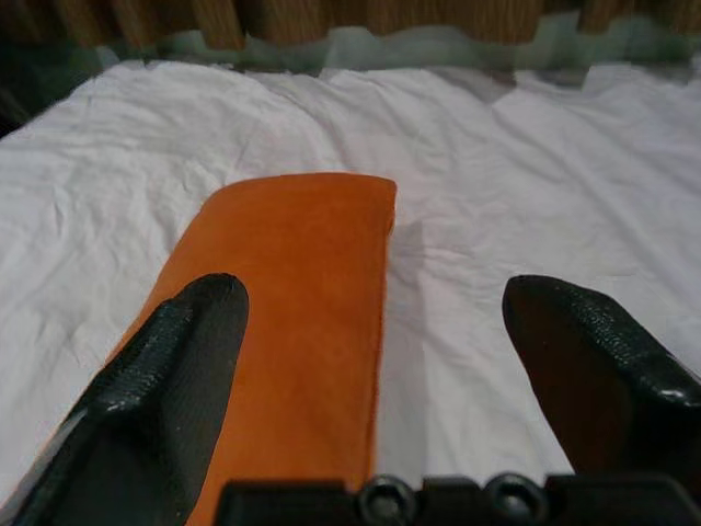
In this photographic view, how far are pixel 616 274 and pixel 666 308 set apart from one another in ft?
0.175

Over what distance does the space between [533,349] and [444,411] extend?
28.7 cm

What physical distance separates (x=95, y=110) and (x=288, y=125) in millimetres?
395

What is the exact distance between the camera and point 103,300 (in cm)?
47.8

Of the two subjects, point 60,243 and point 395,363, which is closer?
point 395,363

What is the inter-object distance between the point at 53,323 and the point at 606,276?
0.565 meters

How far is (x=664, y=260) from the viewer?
451mm

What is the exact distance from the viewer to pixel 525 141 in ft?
2.084

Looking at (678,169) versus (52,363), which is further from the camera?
(678,169)

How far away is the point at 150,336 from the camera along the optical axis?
0.228ft

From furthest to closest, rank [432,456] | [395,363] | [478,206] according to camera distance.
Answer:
[478,206] → [395,363] → [432,456]

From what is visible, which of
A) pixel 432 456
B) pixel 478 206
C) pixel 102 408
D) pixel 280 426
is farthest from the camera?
pixel 478 206

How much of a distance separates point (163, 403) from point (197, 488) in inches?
0.81

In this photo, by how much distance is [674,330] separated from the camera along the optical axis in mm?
388

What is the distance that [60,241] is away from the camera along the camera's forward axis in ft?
1.819

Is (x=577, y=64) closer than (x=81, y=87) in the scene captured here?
Yes

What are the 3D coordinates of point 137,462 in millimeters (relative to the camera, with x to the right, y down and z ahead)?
(-30, 28, 62)

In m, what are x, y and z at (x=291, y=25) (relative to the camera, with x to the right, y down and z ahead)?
(-0.105, -0.417, 0.787)

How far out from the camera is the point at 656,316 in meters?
0.401

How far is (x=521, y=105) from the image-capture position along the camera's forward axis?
70.5cm

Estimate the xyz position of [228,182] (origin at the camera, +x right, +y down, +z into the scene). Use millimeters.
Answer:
(-173, -110, 627)

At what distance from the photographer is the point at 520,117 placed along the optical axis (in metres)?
0.680

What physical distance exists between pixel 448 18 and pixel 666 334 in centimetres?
60.9
